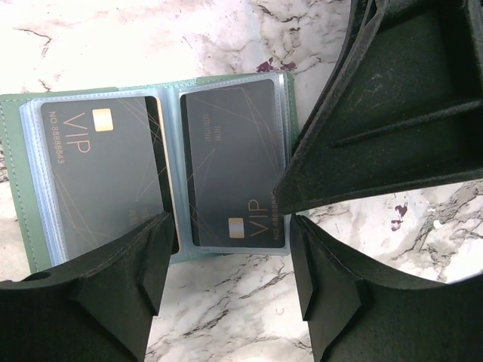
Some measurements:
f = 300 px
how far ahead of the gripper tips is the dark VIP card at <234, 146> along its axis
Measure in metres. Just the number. 0.03
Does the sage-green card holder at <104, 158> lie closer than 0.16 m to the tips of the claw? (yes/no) Yes.
